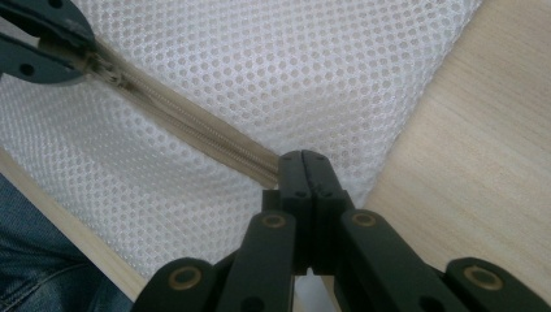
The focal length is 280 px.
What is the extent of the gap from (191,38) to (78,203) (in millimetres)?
90

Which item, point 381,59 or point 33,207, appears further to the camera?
point 33,207

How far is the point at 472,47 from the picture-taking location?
0.10 meters

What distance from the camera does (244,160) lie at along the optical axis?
0.355 feet

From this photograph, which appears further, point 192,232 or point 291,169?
point 192,232

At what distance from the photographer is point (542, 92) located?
0.326ft

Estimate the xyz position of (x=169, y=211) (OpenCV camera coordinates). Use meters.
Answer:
(-0.044, 0.023, 0.118)

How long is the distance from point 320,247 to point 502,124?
0.278 feet

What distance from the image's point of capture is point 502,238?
0.10m

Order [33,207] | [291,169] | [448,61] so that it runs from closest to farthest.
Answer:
[291,169] < [448,61] < [33,207]

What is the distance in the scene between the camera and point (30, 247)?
21.7 cm

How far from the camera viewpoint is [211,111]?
115mm

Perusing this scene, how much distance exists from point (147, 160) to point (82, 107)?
0.04 metres

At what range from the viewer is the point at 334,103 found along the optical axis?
0.11m

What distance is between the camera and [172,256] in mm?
110

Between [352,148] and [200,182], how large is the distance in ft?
0.20

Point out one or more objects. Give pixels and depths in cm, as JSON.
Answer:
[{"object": "slider", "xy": [107, 68], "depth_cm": 12.0}, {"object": "zipper", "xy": [187, 128], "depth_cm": 11.5}]

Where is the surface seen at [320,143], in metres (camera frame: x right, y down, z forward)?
(0.017, -0.005, 0.109)
